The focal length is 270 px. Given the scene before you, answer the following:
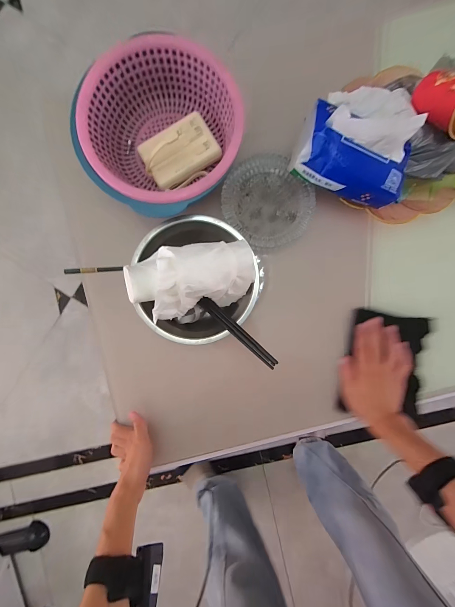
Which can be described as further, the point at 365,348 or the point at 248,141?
the point at 248,141

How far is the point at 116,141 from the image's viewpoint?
40.7cm

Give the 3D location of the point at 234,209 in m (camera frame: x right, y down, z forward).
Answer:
(0.011, -0.154, 0.443)

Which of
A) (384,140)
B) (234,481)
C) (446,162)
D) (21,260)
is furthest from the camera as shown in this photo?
(21,260)

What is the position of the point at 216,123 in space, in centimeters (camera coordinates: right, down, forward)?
(-1.7, -27.4, 41.2)

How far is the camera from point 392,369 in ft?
1.438

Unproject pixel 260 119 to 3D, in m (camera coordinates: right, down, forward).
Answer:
(0.199, -1.110, 1.635)

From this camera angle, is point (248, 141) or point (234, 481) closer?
point (234, 481)

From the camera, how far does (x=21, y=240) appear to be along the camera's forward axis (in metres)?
0.921

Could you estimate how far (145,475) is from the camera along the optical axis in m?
0.388

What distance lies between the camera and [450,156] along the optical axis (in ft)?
1.289

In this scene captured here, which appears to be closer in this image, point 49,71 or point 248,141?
point 49,71

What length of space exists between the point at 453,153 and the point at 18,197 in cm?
114.4

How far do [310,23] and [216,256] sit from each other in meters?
1.609

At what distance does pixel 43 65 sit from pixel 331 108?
115.1 centimetres

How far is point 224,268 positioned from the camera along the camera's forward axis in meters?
0.341

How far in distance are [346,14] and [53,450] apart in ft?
7.086

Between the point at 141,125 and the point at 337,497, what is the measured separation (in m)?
0.834

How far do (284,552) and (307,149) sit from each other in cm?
118.4

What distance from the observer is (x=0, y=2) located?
0.890 metres

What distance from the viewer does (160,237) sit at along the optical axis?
0.399 metres

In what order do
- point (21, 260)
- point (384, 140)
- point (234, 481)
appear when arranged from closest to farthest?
point (384, 140) < point (234, 481) < point (21, 260)

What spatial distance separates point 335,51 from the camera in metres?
1.301
